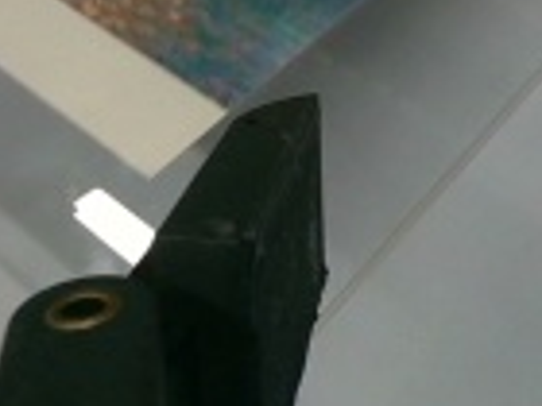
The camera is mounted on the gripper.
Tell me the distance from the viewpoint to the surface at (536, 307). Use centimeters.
20.4 cm
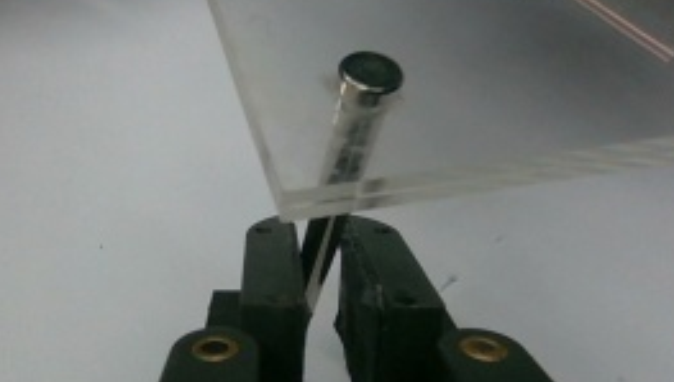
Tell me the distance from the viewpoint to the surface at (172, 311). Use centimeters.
14.1 cm
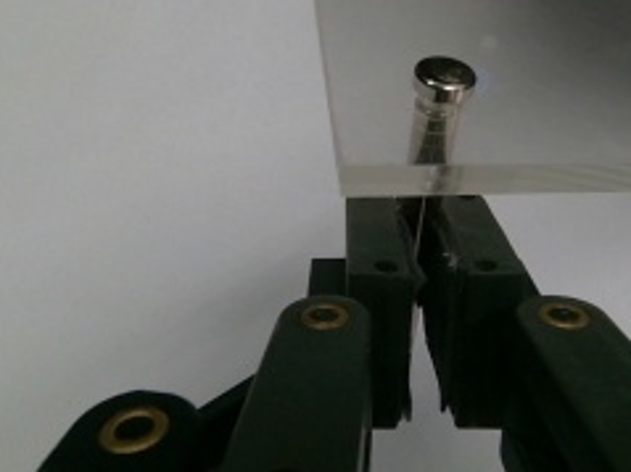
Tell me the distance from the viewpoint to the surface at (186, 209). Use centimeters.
14.5 cm
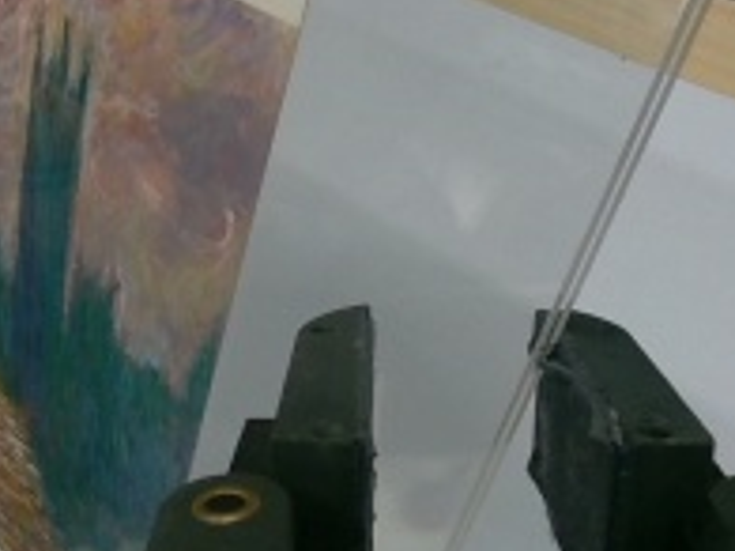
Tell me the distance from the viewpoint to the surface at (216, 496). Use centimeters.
7.1 cm
